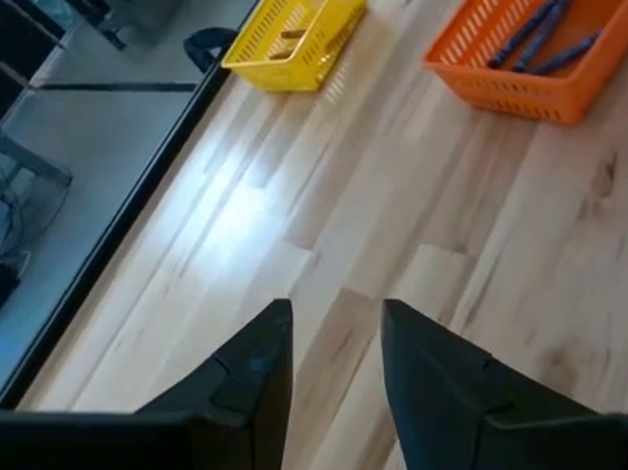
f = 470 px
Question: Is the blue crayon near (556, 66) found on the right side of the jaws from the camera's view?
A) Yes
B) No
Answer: A

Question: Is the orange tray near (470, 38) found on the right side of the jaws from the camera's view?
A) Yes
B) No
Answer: A

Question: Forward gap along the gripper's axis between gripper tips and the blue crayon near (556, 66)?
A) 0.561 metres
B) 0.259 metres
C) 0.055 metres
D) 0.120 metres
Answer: B

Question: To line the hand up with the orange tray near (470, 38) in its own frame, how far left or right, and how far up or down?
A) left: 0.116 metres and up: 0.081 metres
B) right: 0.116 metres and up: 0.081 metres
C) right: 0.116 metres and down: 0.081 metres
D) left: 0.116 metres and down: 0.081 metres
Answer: B

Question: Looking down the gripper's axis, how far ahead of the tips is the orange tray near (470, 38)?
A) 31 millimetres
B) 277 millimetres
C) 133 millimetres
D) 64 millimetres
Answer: B

